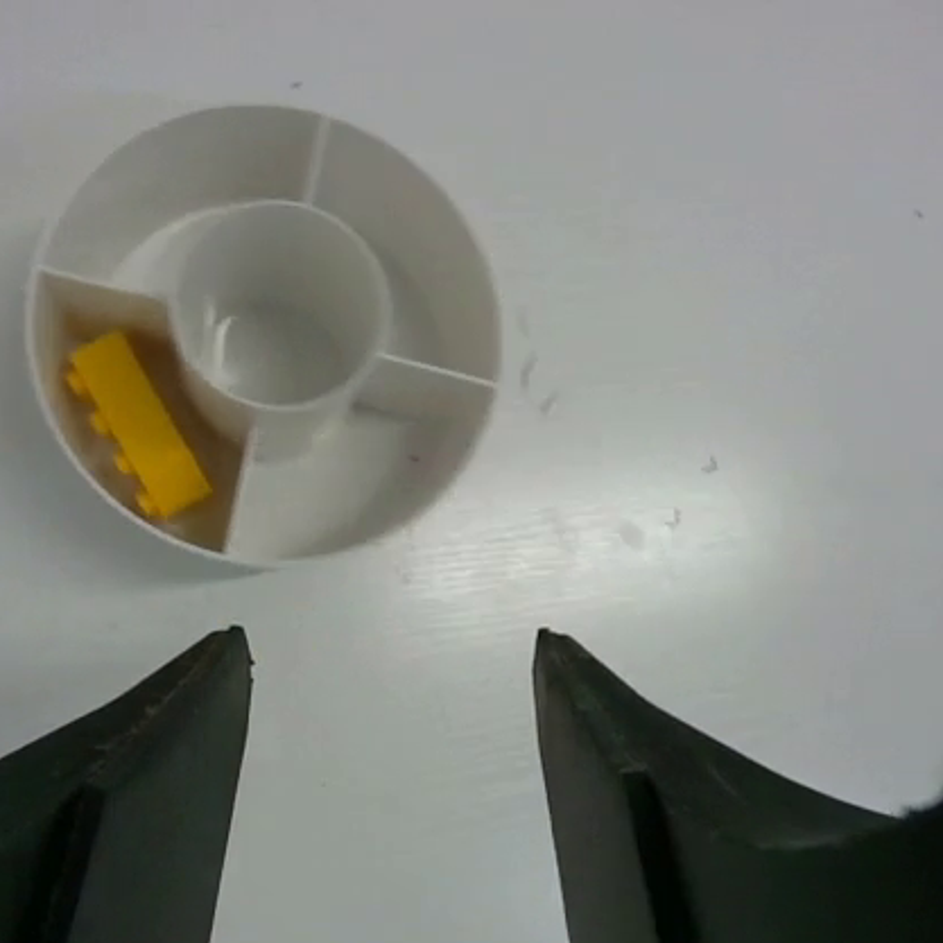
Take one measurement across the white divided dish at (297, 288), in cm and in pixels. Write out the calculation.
Actual size ≈ 15.3 cm
Edge pixels: (104, 497), (427, 174)
Size in pixels = √((427 - 104)² + (497 - 174)²) = 457 px
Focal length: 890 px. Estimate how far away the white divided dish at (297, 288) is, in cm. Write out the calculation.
Depth = focal length × actual size / size in pixels = 890 × 15.3 / 457 = 29.8 cm
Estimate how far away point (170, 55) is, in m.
0.367
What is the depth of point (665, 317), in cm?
40.8
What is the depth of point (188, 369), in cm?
25.9
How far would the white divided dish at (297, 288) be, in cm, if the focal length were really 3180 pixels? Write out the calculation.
Depth = focal length × actual size / size in pixels = 3180 × 15.3 / 457 = 106.5 cm
